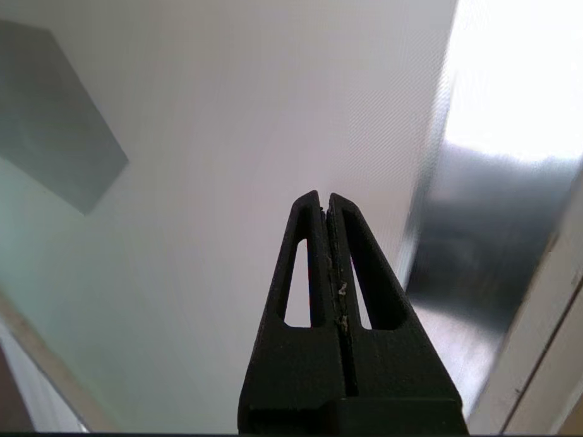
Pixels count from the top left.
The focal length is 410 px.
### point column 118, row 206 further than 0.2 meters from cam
Yes.

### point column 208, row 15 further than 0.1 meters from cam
Yes.

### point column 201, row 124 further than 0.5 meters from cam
No.

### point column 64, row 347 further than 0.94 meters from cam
No.

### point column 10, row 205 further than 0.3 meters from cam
Yes.

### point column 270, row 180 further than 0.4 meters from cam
No.

